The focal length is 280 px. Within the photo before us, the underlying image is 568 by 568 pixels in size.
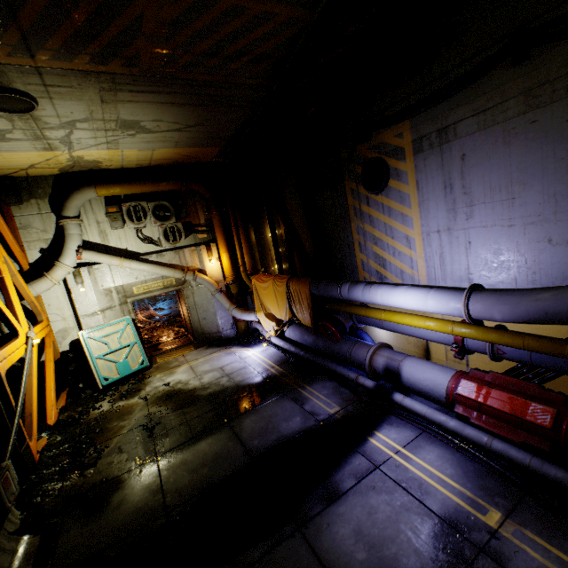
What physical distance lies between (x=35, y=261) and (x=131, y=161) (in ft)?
14.8

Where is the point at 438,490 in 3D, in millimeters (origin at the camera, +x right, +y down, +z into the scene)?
(2148, 2862, 3939)

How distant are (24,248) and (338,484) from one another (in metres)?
11.1

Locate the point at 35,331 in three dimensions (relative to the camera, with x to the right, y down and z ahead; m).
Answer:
(-6.94, 1.32, 7.91)

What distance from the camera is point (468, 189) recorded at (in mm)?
5113

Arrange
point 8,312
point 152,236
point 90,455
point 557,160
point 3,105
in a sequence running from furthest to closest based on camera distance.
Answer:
point 152,236
point 8,312
point 90,455
point 3,105
point 557,160

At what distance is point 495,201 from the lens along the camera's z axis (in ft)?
15.8

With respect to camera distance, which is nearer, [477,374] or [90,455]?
[477,374]

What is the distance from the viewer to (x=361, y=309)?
6.75m

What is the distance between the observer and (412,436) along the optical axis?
16.3ft

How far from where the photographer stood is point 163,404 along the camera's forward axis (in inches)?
304

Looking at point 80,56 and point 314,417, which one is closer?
point 80,56

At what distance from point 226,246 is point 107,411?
6791 millimetres

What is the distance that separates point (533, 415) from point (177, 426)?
22.0ft

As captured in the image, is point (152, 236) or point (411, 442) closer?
point (411, 442)

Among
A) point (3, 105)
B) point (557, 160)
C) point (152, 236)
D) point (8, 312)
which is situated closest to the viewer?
point (557, 160)

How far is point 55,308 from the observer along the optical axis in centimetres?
954

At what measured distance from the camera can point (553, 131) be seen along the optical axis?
400 cm

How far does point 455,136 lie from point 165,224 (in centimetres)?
925

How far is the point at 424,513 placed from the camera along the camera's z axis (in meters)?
3.68

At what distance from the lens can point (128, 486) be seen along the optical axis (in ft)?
16.7

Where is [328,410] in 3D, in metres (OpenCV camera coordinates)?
(0.96, 2.72, 6.10)

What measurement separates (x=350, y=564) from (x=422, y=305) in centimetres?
380
